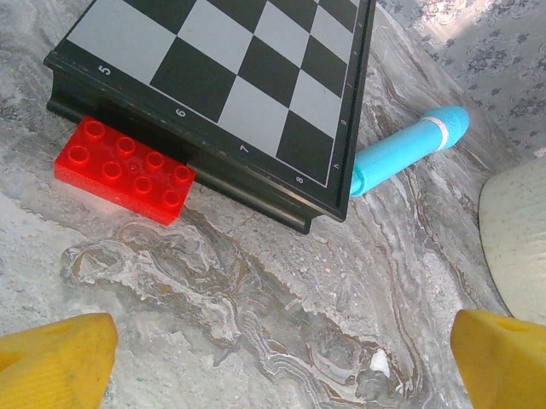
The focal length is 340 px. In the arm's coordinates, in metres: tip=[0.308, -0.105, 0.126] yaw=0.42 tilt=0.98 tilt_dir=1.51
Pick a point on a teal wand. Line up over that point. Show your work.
Teal wand: at (409, 149)
Where the gripper would land: (164, 334)
Error right in the picture ≈ 0.187 m
Error up in the picture ≈ 0.157 m
Picture right, in the arm's axes = (cos(yaw), sin(yaw)) = (cos(0.42), sin(0.42)) = (0.913, 0.408)
Picture up, in the arm's axes = (-sin(yaw), cos(yaw)) = (-0.408, 0.913)
Move = error right × picture right + error up × picture up = 0.187 × (0.913, 0.408) + 0.157 × (-0.408, 0.913) = (0.107, 0.220) m
Target = tip + move = (0.308, -0.105) + (0.107, 0.220) = (0.415, 0.115) m
Length of the move = √(0.107² + 0.220²) = 0.245 m
Lined up to begin with (within 0.02 m)? 0.245 ≥ 0.02, so no
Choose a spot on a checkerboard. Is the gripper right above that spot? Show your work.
Checkerboard: at (231, 77)
Where the gripper would land: (164, 334)
Error right in the picture ≈ 0.009 m
Error up in the picture ≈ 0.145 m
Picture right, in the arm's axes = (cos(yaw), sin(yaw)) = (cos(0.42), sin(0.42)) = (0.913, 0.408)
Picture up, in the arm's axes = (-sin(yaw), cos(yaw)) = (-0.408, 0.913)
Move = error right × picture right + error up × picture up = 0.009 × (0.913, 0.408) + 0.145 × (-0.408, 0.913) = (-0.051, 0.136) m
Target = tip + move = (0.308, -0.105) + (-0.051, 0.136) = (0.257, 0.031) m
Length of the move = √((-0.051)² + 0.136²) = 0.145 m
Lined up (within 0.02 m)? 0.145 ≥ 0.02, so no
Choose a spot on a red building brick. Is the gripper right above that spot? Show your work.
Red building brick: at (124, 170)
Where the gripper would land: (164, 334)
Error right in the picture ≈ -0.037 m
Error up in the picture ≈ 0.078 m
Picture right, in the arm's axes = (cos(yaw), sin(yaw)) = (cos(0.42), sin(0.42)) = (0.913, 0.408)
Picture up, in the arm's axes = (-sin(yaw), cos(yaw)) = (-0.408, 0.913)
Move = error right × picture right + error up × picture up = -0.037 × (0.913, 0.408) + 0.078 × (-0.408, 0.913) = (-0.066, 0.056) m
Target = tip + move = (0.308, -0.105) + (-0.066, 0.056) = (0.242, -0.049) m
Length of the move = √((-0.066)² + 0.056²) = 0.087 m
Lined up (within 0.02 m)? 0.087 ≥ 0.02, so no
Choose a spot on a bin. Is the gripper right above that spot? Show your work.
Bin: at (516, 231)
Where the gripper would land: (164, 334)
Error right in the picture ≈ 0.346 m
Error up in the picture ≈ 0.105 m
Picture right, in the arm's axes = (cos(yaw), sin(yaw)) = (cos(0.42), sin(0.42)) = (0.913, 0.408)
Picture up, in the arm's axes = (-sin(yaw), cos(yaw)) = (-0.408, 0.913)
Move = error right × picture right + error up × picture up = 0.346 × (0.913, 0.408) + 0.105 × (-0.408, 0.913) = (0.273, 0.237) m
Target = tip + move = (0.308, -0.105) + (0.273, 0.237) = (0.581, 0.132) m
Length of the move = √(0.273² + 0.237²) = 0.362 m
Lined up (within 0.02 m)? 0.362 ≥ 0.02, so no
